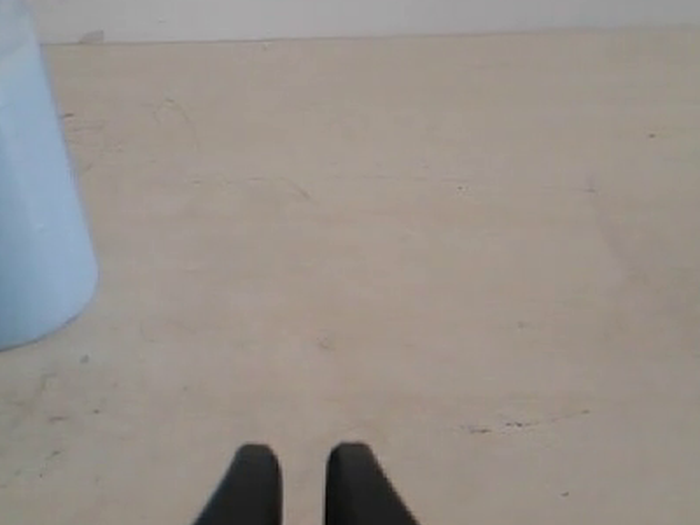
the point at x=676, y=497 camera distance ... 31.5 centimetres
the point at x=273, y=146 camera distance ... 53.4 centimetres
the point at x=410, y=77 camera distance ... 60.5 centimetres
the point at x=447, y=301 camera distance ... 40.6 centimetres
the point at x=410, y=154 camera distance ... 52.0 centimetres
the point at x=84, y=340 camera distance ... 39.3 centimetres
